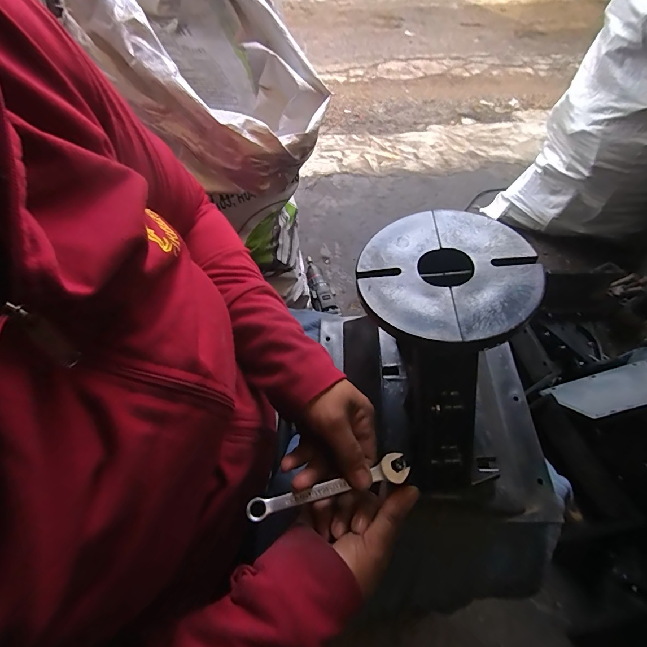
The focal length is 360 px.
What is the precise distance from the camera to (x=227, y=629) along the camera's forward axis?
24.0 centimetres

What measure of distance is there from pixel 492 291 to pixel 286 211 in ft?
1.887

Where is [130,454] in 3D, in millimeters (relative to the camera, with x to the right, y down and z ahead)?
(-100, 68, 190)

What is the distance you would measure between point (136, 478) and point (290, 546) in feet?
0.472

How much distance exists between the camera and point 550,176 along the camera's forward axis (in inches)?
47.06

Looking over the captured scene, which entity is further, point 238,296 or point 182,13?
point 182,13

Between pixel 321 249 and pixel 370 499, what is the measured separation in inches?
38.66

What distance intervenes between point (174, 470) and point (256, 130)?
38.8 cm

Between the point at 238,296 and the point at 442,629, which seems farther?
the point at 442,629

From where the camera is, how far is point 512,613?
2.329 feet

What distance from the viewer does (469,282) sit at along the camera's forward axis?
23.4cm

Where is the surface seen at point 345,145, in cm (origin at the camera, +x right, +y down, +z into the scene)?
(10.0, -81.4, 167.3)

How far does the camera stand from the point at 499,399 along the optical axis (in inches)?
16.07

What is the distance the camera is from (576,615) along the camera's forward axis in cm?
70.3

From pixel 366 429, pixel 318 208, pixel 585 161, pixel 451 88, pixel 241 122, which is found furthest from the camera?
pixel 451 88

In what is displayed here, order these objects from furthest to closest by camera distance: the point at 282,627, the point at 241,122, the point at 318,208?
the point at 318,208, the point at 241,122, the point at 282,627

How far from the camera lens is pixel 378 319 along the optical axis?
0.232m

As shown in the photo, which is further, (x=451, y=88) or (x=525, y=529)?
(x=451, y=88)

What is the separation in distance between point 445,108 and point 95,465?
2.506 metres

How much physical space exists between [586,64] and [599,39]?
0.067 meters

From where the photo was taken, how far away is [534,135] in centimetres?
183.9

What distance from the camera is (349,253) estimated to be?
3.988 feet

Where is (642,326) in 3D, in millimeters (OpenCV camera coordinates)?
(954, 8, 1092)
